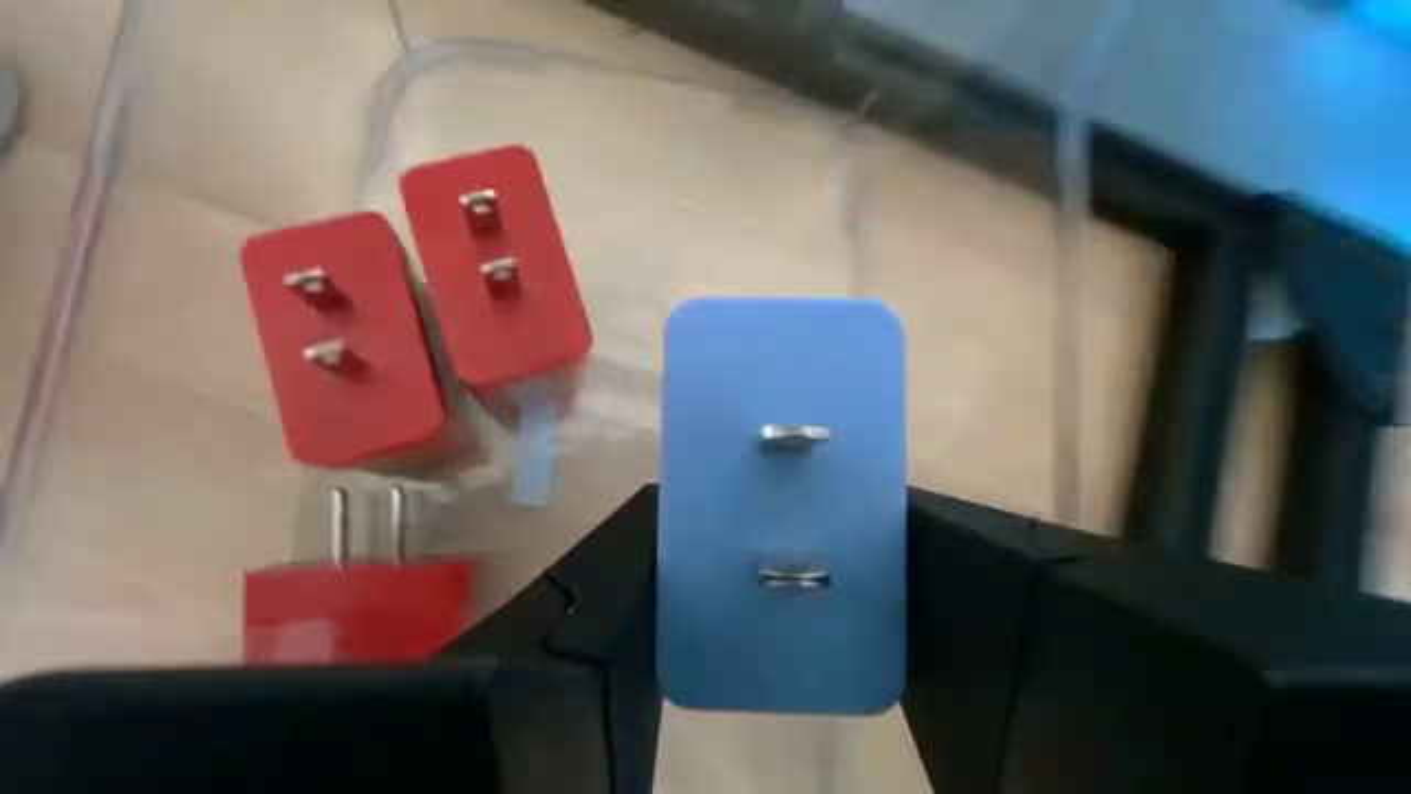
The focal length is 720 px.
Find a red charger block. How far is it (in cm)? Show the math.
Location: (364, 411)
Endpoints: (270, 370), (424, 331)
Apparent size = √((424 - 270)² + (370 - 331)²) = 159 px
Actual size ≈ 2.8 cm
Depth = focal length × actual size / apparent size = 720 × 2.8 / 159 = 12.7 cm
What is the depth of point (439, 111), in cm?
20.4
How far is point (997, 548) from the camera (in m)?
0.067
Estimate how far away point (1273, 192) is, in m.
0.233
